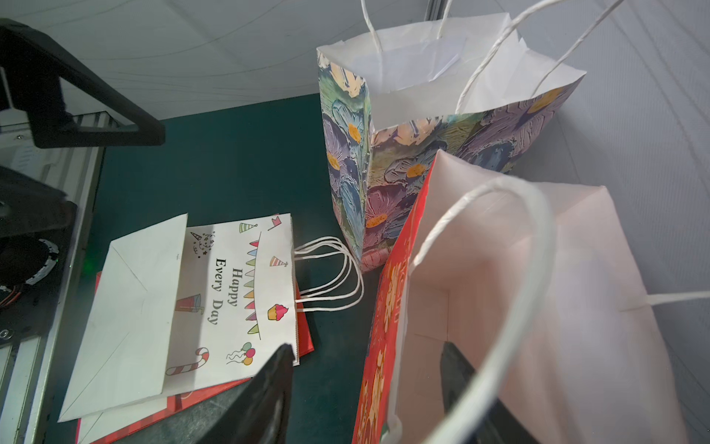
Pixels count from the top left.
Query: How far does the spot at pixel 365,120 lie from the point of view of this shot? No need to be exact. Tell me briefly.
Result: About 0.19m.
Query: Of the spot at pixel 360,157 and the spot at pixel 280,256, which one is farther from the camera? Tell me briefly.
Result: The spot at pixel 280,256 is deeper.
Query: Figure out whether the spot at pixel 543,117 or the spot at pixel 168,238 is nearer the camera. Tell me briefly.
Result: Should be the spot at pixel 543,117.
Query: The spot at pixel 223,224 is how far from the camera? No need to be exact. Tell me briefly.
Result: Estimated at 0.40m.
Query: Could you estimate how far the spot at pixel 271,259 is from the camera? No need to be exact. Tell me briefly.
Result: It's about 0.38m away.
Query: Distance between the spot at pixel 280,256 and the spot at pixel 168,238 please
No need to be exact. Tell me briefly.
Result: I get 0.16m.
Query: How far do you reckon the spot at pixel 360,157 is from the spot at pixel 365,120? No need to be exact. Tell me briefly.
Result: Estimated: 0.03m.
